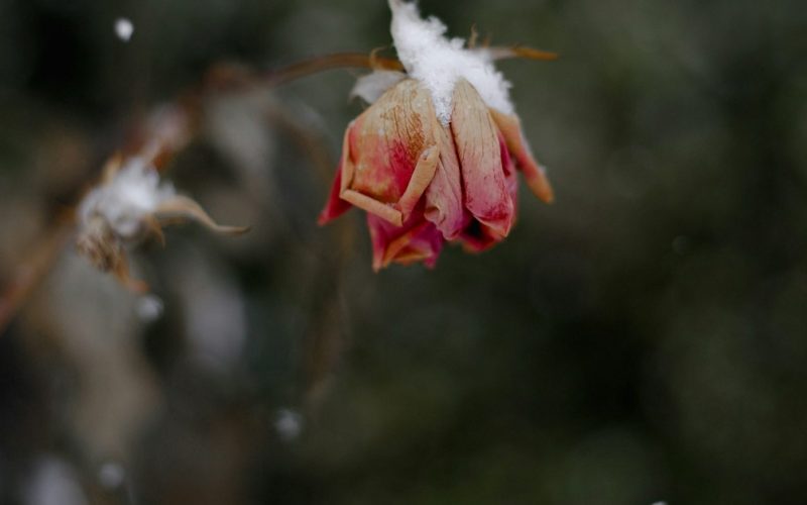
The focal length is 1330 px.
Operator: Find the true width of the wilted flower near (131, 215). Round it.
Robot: about 0.02 meters
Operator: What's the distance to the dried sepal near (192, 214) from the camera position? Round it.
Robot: about 0.23 meters
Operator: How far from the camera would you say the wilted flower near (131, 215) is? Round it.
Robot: about 0.24 meters
